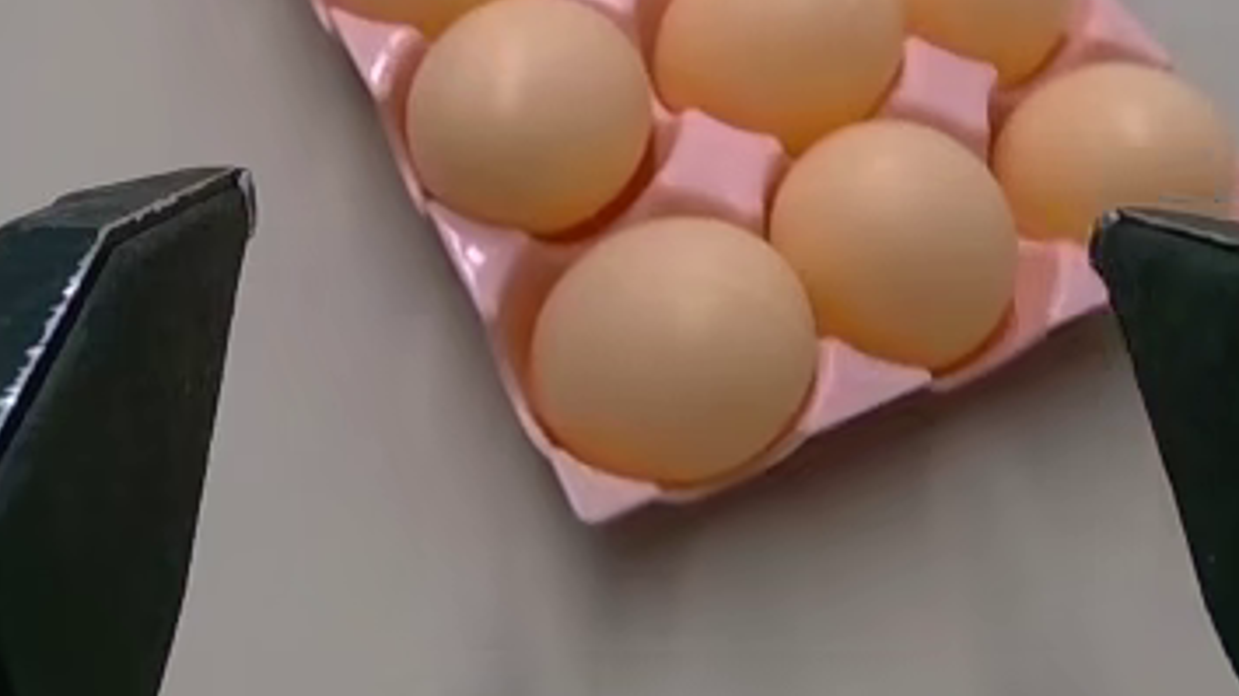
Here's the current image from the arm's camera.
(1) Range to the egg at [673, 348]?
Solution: ~19.9cm.
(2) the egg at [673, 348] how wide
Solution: ~4.0cm.
